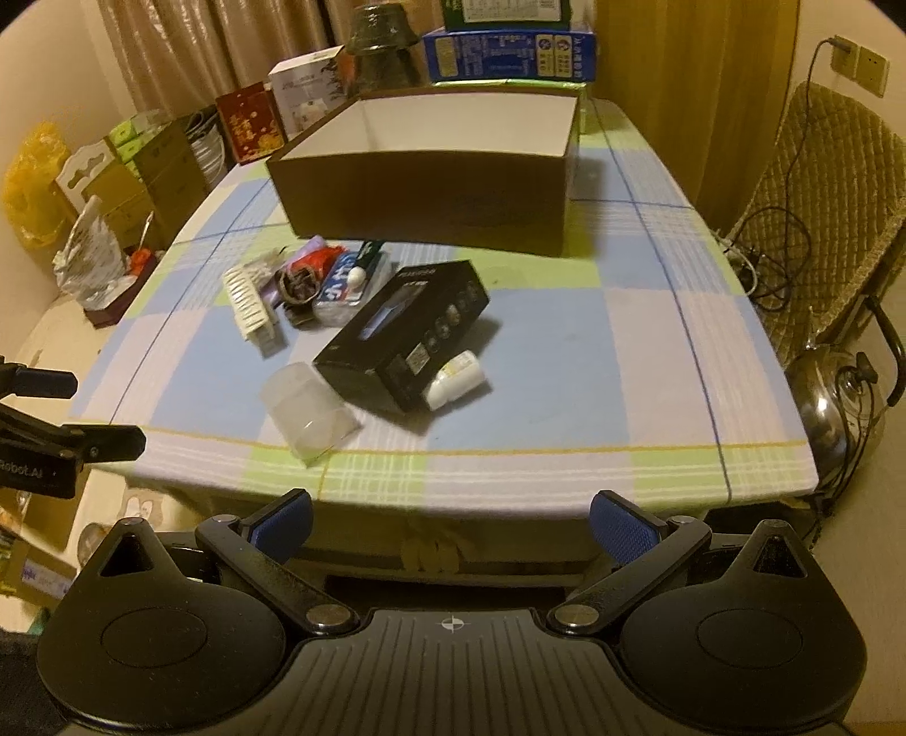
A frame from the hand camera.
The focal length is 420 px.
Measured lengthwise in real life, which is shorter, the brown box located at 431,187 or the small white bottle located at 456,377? the small white bottle
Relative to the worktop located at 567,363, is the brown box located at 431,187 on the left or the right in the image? left
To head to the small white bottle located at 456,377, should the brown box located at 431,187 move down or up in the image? down
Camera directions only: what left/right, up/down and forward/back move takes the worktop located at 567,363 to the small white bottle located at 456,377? 0.090 m to the left, 0.013 m down and 0.027 m back
